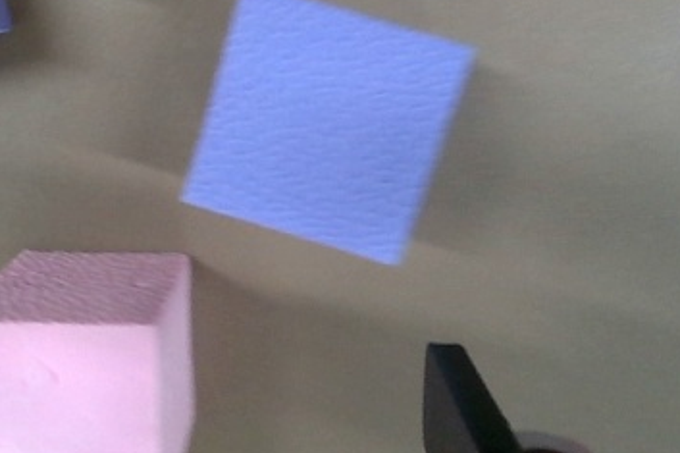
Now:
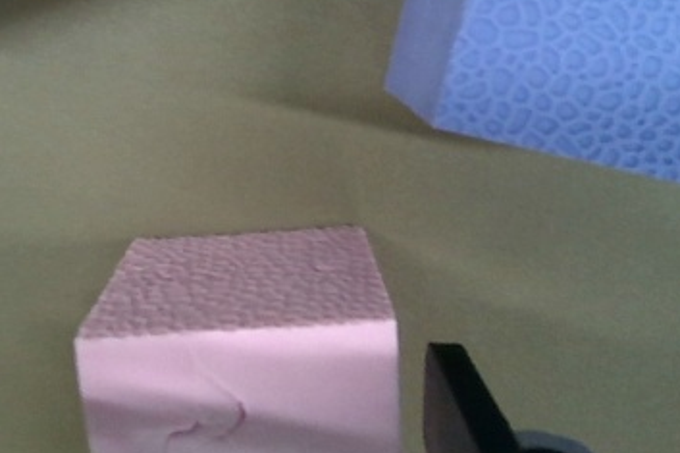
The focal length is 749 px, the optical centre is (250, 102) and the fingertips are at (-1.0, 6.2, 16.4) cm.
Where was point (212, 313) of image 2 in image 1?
[44, 310]
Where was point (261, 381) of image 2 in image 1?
[67, 359]
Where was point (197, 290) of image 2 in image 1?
[44, 293]
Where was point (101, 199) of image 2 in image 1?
[1, 219]
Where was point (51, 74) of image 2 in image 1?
out of view
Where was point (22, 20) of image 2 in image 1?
out of view
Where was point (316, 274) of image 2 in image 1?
[130, 289]
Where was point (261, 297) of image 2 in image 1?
[82, 302]
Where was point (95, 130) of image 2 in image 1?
[0, 168]
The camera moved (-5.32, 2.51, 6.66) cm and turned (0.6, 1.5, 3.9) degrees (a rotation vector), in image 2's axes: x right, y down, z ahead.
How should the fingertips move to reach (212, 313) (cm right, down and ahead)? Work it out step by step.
In image 1: (44, 310)
Lens distortion: small
Corrected for the turn = (44, 310) rotated by (-0.6, -1.5, -3.9) degrees = (37, 334)
Shift in x = 37 − 212 = -175 px
Pixels from centre = 37 − 250 = -213 px
Depth = (focal length × move right − pixels from centre × move ahead) ÷ shift = (749 × (-5.32) − (-213) × 6.66) ÷ (-175) = (-3984.68 − (-1418.58)) ÷ (-175) = -2566.1 ÷ (-175) = 14.7 cm
Right of the camera = (x − centre x) × depth ÷ focal length = (212 − 250) × 14.7 ÷ 749 = -0.7 cm
Down from the camera = (y − centre y) × depth ÷ focal length = (313 − 102) × 14.7 ÷ 749 = 4.1 cm
From the fingertips = (right, down, depth) − fingertips = (-0.7, 4.1, 14.7) − (-1.0, 6.2, 16.4) = (0.3, -2.1, -1.7) cm
If I closed now, would that point be between the fingertips? no
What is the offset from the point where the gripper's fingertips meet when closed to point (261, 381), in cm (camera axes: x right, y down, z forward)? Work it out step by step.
In image 1: (67, 359)
Lens distortion: small
Corrected for the turn = (67, 359) rotated by (-0.6, -1.5, -3.9) degrees = (64, 382)
Shift in x = 64 − 261 = -197 px
Pixels from centre = 64 − 250 = -186 px
Depth = (focal length × move right − pixels from centre × move ahead) ÷ shift = (749 × (-5.32) − (-186) × 6.66) ÷ (-197) = (-3984.68 − (-1238.76)) ÷ (-197) = -2745.92 ÷ (-197) = 13.9 cm
Right of the camera = (x − centre x) × depth ÷ focal length = (261 − 250) × 13.9 ÷ 749 = 0.2 cm
Down from the camera = (y − centre y) × depth ÷ focal length = (381 − 102) × 13.9 ÷ 749 = 5.2 cm
From the fingertips = (right, down, depth) − fingertips = (0.2, 5.2, 13.9) − (-1.0, 6.2, 16.4) = (1.2, -1.0, -2.5) cm
If I closed now, would that point be between the fingertips? maybe
